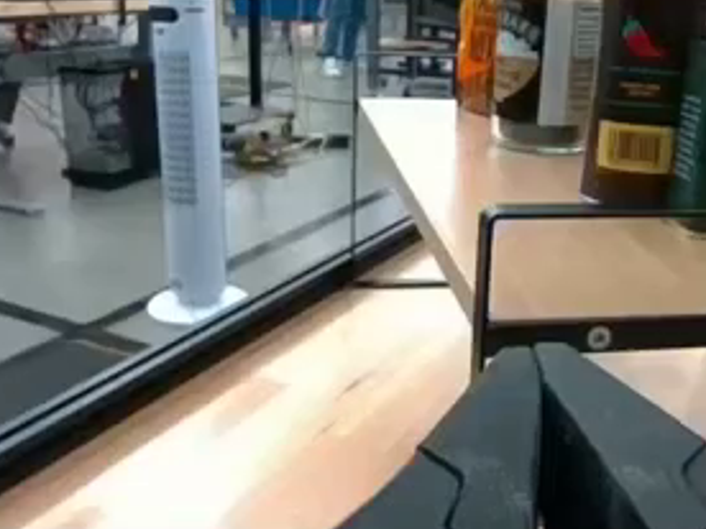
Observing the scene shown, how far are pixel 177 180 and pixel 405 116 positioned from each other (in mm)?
2011

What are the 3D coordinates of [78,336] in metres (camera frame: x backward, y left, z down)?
(-2.406, 0.746, 0.195)

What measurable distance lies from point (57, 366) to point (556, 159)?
2.05 metres

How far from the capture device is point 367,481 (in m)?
0.41

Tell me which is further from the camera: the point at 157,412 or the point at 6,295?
the point at 6,295

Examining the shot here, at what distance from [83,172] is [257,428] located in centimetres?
375.0

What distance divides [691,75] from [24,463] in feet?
1.17

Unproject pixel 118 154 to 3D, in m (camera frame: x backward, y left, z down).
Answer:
(-3.926, 1.048, -0.505)

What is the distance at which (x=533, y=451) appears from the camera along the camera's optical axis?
7.3 centimetres

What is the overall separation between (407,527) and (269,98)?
5.08 meters

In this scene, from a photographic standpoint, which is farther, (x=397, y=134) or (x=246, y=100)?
(x=246, y=100)

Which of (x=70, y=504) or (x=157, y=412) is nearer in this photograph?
(x=70, y=504)

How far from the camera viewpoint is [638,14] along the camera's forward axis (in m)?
0.29

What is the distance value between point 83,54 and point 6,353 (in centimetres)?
203.8

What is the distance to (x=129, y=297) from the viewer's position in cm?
267.2

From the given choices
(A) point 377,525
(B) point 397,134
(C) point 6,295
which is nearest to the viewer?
(A) point 377,525

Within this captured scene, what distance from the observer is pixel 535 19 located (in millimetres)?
374

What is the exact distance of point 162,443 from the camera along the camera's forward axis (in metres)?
0.45

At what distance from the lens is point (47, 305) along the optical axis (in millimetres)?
2614

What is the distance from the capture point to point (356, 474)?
16.50 inches

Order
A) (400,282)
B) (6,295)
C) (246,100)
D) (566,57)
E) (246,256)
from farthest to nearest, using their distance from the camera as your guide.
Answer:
(246,100) > (246,256) > (6,295) > (400,282) > (566,57)

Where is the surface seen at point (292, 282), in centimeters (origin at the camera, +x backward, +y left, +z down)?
(-62.8, 4.2, 1.3)

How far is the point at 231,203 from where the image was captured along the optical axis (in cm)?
358.5
